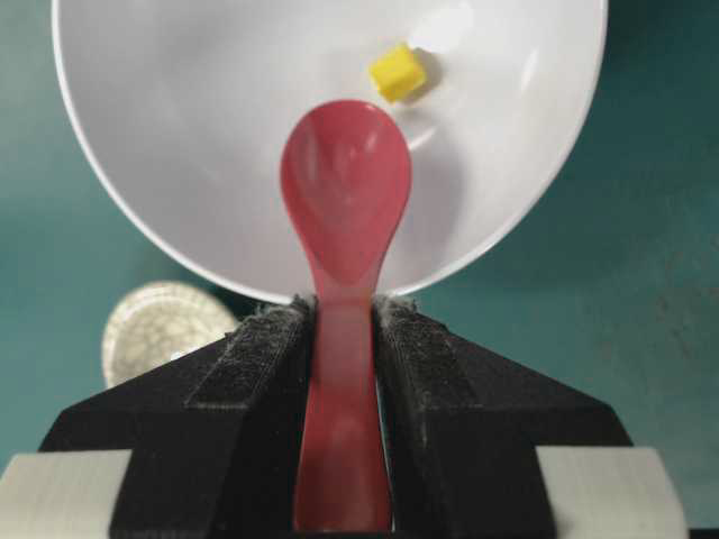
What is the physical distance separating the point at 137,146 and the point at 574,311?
0.495ft

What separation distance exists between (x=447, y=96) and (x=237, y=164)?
0.227 feet

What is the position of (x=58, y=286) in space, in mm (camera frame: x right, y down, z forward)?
(-122, 3, 301)

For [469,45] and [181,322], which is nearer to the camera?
[469,45]

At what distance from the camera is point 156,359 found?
280mm

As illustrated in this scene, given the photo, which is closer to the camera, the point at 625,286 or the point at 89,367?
the point at 625,286

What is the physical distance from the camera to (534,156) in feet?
0.616

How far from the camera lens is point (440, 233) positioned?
205 mm

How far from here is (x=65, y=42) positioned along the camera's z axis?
0.201 m

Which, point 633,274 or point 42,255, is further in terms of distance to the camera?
point 42,255

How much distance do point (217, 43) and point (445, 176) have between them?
3.37 inches

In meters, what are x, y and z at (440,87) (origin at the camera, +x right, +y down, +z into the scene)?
(0.027, -0.060, 0.227)

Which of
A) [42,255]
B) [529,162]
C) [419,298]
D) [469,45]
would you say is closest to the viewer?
[529,162]

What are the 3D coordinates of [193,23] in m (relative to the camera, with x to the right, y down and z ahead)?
(-0.051, -0.081, 0.229)

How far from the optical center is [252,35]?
0.236 meters

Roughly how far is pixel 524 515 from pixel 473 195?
14.2cm

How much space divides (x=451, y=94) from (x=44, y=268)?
0.599ft

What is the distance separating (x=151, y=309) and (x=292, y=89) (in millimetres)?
93

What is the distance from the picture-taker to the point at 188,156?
22.4cm

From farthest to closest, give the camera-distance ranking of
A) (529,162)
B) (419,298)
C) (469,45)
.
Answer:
1. (419,298)
2. (469,45)
3. (529,162)

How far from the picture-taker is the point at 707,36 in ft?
0.711

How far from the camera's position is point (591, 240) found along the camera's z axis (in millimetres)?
240

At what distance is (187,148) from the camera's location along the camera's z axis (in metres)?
0.225
